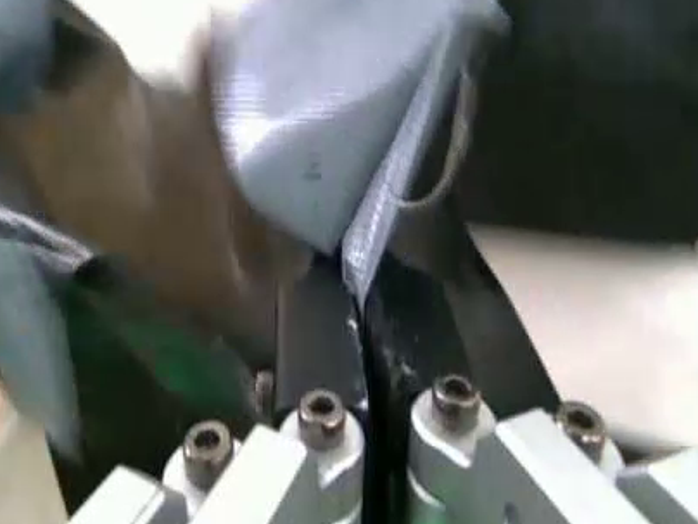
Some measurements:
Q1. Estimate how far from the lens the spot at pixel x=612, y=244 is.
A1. 446 mm

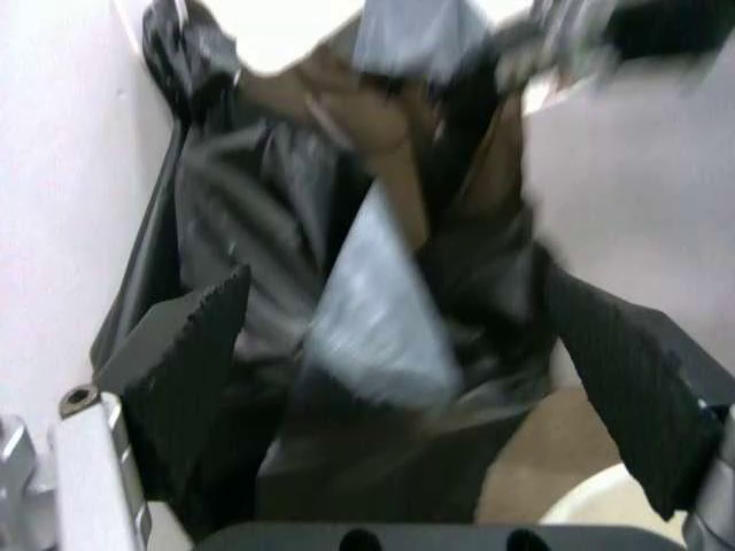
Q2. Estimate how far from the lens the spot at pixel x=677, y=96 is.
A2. 469 mm

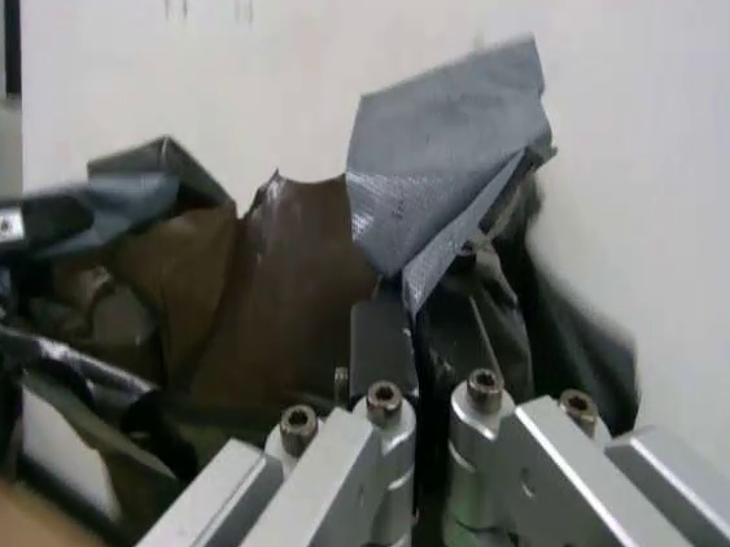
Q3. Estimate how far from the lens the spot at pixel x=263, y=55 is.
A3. 508 mm

